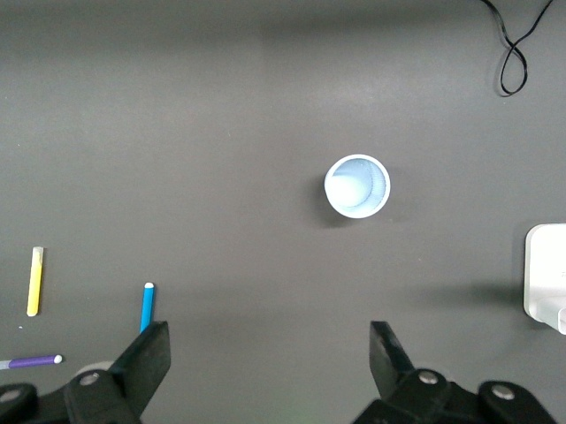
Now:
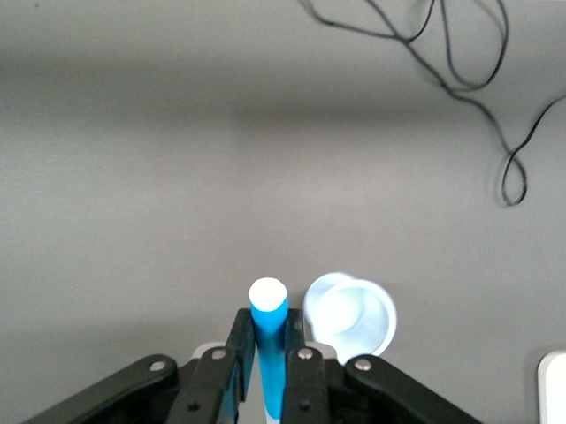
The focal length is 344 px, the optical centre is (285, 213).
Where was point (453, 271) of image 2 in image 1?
[451, 156]
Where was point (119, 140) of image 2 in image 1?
[172, 59]
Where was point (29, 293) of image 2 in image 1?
[121, 181]
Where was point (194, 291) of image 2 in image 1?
[237, 176]
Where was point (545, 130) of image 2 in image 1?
[552, 18]
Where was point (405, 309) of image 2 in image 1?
[408, 188]
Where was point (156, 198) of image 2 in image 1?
[203, 105]
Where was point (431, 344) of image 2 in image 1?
[430, 217]
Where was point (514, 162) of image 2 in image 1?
[515, 54]
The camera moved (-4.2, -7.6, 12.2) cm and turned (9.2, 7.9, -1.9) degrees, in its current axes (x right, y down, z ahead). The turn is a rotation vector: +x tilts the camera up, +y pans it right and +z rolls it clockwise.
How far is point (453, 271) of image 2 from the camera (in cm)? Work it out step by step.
Match in image 1: (451, 156)
Lens distortion: small
Corrected for the turn = (451, 156) rotated by (-9.2, -7.9, 1.9) degrees = (395, 218)
Parallax in x = 395 − 453 = -58 px
Pixels from centre = 395 − 285 = 110 px
Depth = (focal length × move right − pixels from centre × move ahead) / parallax = (344 × (-4.2) − 110 × 12.2) / (-58) = (-1444.8 − 1342) / (-58) = -2786.8 / (-58) = 48.0 cm
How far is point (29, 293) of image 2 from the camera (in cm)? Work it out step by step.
Match in image 1: (121, 181)
Lens distortion: small
Corrected for the turn = (121, 181) rotated by (-9.2, -7.9, 1.9) degrees = (59, 229)
Parallax in y = 229 − 293 = -64 px
Pixels from centre = 229 − 213 = 16 px
Depth = (focal length × move down − pixels from centre × move ahead) / parallax = (344 × (-7.6) − 16 × 12.2) / (-64) = (-2614.4 − 195.2) / (-64) = -2809.6 / (-64) = 43.9 cm
